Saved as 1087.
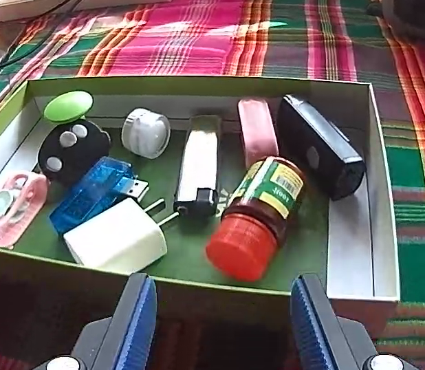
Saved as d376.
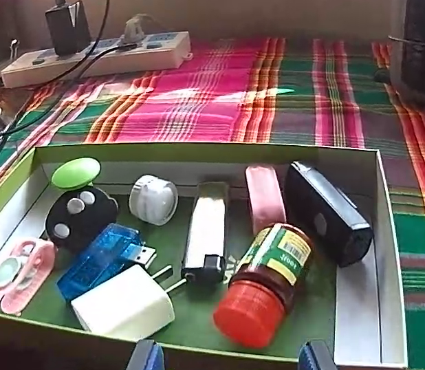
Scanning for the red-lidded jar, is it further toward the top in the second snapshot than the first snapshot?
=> no
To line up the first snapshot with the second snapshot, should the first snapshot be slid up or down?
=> down
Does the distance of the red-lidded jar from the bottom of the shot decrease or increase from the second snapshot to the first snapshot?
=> increase
